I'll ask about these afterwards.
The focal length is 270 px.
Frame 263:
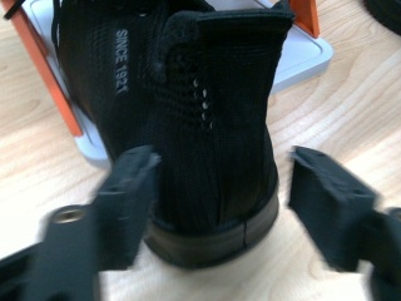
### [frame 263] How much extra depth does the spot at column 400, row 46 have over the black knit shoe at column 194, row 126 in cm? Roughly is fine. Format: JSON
{"value_cm": 21}

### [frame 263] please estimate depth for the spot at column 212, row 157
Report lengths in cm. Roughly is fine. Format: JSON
{"value_cm": 13}

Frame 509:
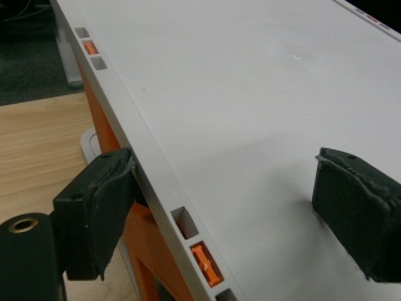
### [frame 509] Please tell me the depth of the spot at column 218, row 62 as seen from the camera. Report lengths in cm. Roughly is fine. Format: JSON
{"value_cm": 18}

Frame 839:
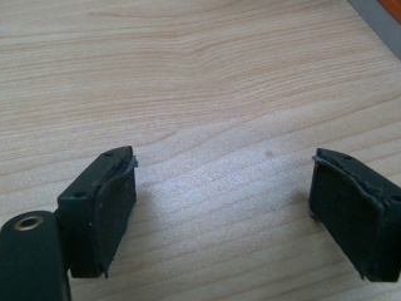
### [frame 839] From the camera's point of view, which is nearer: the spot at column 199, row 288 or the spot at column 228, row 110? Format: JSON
{"value": "spot at column 199, row 288"}

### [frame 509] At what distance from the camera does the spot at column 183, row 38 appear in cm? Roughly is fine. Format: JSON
{"value_cm": 19}

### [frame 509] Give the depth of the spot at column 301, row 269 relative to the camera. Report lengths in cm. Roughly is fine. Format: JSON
{"value_cm": 9}

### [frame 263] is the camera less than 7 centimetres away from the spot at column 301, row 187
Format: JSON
{"value": false}

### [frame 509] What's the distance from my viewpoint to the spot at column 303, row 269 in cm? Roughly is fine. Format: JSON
{"value_cm": 9}

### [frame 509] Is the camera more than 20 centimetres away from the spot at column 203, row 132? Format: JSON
{"value": false}

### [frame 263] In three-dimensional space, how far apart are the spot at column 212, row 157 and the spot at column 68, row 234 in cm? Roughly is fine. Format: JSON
{"value_cm": 8}

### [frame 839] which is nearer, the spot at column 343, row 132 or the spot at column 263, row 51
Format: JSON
{"value": "spot at column 343, row 132"}

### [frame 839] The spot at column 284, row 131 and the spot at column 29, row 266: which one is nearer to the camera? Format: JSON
{"value": "spot at column 29, row 266"}

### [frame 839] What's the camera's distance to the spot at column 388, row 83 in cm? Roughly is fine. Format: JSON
{"value_cm": 20}

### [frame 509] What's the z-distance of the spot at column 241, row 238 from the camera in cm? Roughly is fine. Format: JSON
{"value_cm": 9}

